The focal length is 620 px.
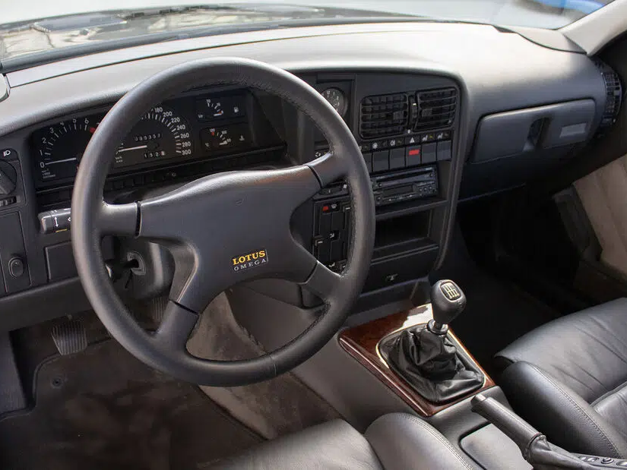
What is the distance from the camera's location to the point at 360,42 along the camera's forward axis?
5.52ft

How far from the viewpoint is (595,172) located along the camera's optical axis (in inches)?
93.2

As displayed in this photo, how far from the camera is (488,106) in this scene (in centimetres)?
187

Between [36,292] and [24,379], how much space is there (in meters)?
0.58

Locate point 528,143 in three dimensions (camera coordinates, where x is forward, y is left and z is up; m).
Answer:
(2.12, -0.72, 0.31)

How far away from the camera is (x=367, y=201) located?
1.22m

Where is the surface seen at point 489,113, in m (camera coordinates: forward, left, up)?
(1.89, -0.53, 0.37)

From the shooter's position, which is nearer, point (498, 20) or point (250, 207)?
point (250, 207)

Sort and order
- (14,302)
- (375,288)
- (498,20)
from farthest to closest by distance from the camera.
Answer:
1. (498,20)
2. (375,288)
3. (14,302)

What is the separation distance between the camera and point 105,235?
39.1 inches

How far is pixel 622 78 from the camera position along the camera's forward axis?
222cm

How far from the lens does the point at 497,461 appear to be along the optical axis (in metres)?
1.29

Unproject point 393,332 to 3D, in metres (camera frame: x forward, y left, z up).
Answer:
(1.70, -0.22, -0.27)

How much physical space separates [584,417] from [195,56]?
119cm

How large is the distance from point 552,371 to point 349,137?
81 centimetres

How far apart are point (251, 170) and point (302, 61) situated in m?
0.39

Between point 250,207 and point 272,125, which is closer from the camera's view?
point 250,207

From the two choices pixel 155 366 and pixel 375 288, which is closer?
pixel 155 366

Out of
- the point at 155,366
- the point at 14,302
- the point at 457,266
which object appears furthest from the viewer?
the point at 457,266

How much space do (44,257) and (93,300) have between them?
0.41 m

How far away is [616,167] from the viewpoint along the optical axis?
89.8 inches

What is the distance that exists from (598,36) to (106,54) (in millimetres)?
1645

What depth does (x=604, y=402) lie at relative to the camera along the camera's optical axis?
58.9 inches
